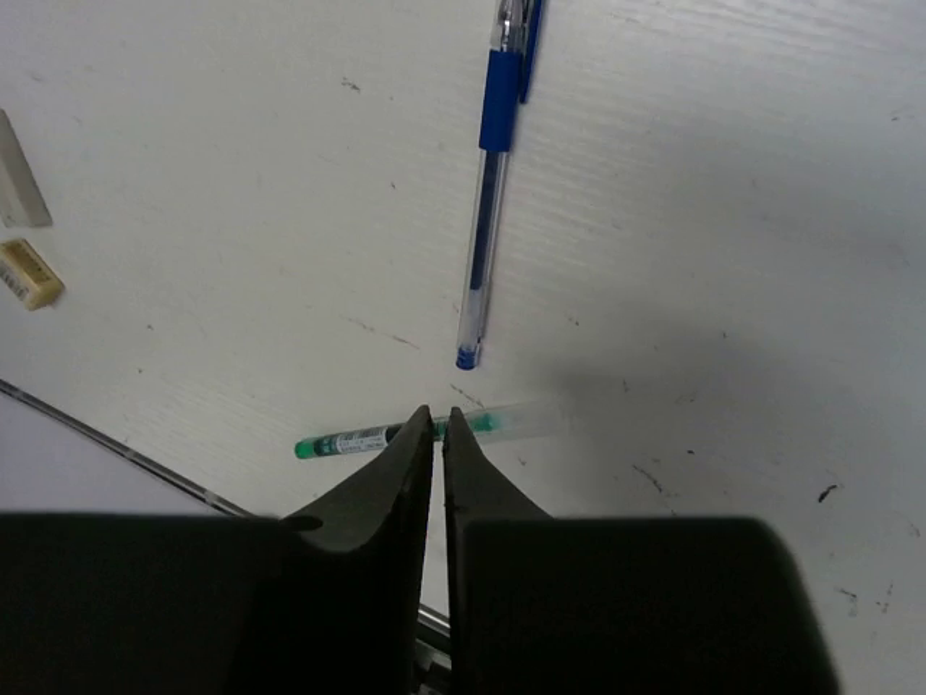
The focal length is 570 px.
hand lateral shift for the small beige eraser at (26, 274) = left by 22.5 cm
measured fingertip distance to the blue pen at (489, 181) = 8.7 cm
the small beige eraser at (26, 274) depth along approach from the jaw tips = 13.7 cm
